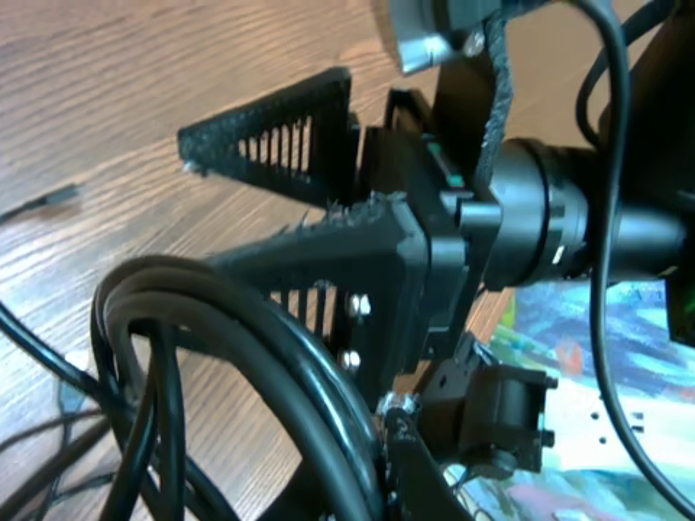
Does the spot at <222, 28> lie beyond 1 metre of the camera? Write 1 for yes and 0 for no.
0
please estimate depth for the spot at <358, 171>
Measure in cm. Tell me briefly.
The camera is separated from the spot at <358, 171> by 22.5 centimetres.
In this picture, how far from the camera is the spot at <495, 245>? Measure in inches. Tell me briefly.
The camera sees the spot at <495, 245> at a depth of 6.2 inches.
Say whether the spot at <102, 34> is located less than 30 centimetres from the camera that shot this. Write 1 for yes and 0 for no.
0
